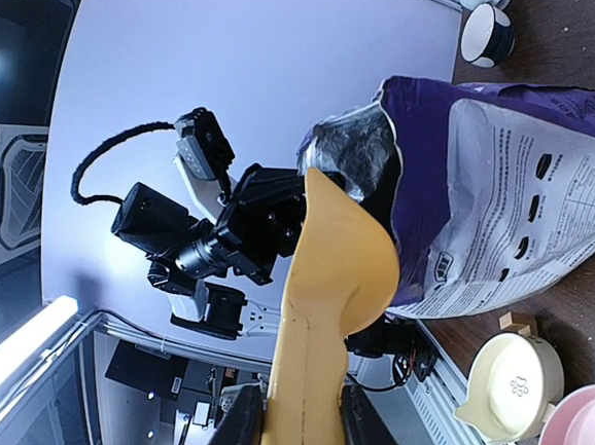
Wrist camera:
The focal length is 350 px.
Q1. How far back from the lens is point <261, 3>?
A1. 0.685 meters

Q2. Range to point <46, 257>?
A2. 0.775 meters

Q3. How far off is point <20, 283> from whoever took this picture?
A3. 2.114 meters

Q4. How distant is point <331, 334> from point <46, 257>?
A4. 0.962 meters

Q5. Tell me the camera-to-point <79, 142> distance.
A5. 0.719 meters

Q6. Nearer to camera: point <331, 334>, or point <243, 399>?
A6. point <243, 399>

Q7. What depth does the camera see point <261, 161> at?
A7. 0.761 meters

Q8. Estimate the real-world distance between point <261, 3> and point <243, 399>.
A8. 0.814 meters

